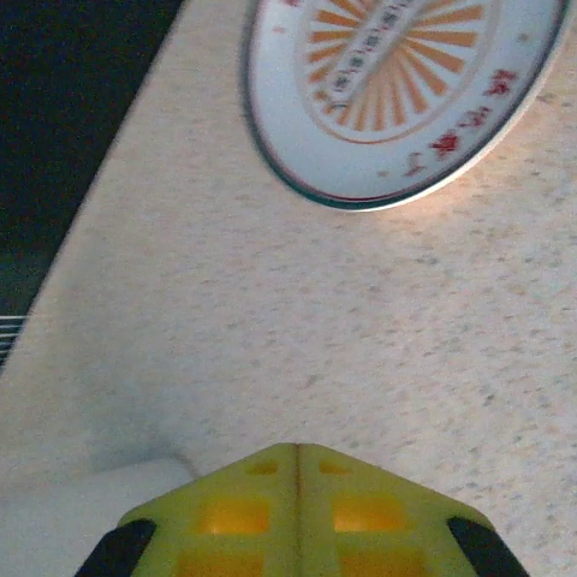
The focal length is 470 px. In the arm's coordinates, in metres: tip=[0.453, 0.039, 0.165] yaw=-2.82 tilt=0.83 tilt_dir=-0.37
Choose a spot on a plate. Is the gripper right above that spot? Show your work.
Plate: pixel (375, 99)
Going straight down, the gripper lands at: (517, 378)
Offset right in the image ≈ -0.064 m
Offset up in the image ≈ 0.141 m
Image right, in the arm's axes = (cos(yaw), sin(yaw)) = (cos(-2.82), sin(-2.82)) = (-0.949, -0.316)
Image up, in the arm's axes = (-sin(yaw), cos(yaw)) = (0.316, -0.949)
Move = offset right × image right + offset up × image up = -0.064 × (-0.949, -0.316) + 0.141 × (0.316, -0.949) = (0.105, -0.114) m
Goal = tip + move = (0.453, 0.039) + (0.105, -0.114) = (0.558, -0.075) m
Length of the move = √(0.105² + (-0.114)²) = 0.155 m
Lined up (within 0.02 m)? 0.155 ≥ 0.02, so no
